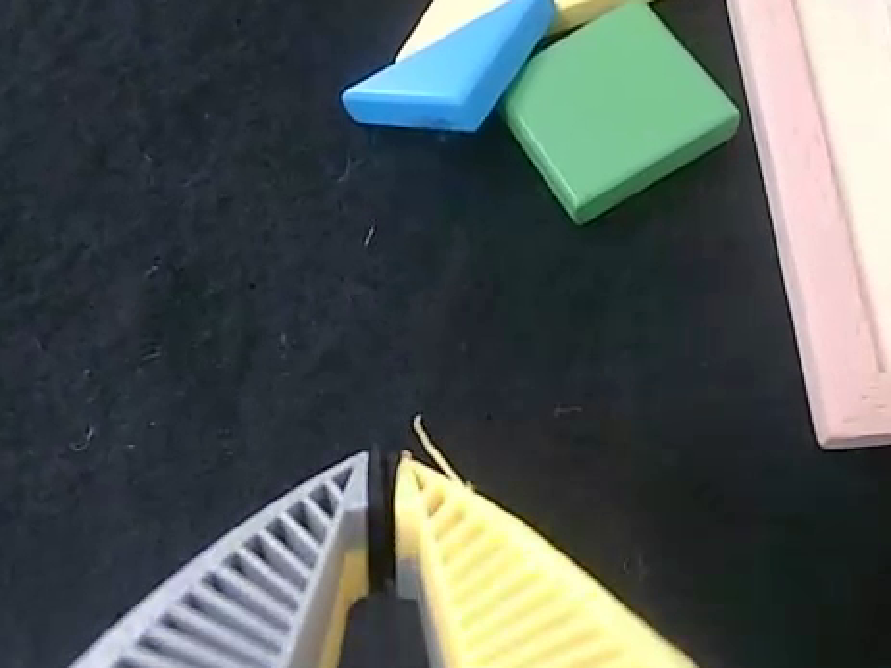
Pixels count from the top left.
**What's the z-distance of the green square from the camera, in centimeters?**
Approximately 17.2 cm.

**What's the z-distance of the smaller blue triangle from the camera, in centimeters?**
Approximately 17.2 cm.

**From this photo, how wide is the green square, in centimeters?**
Best guess: 3.7 cm.

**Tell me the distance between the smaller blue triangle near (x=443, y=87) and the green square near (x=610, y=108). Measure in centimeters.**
approx 3.3 cm

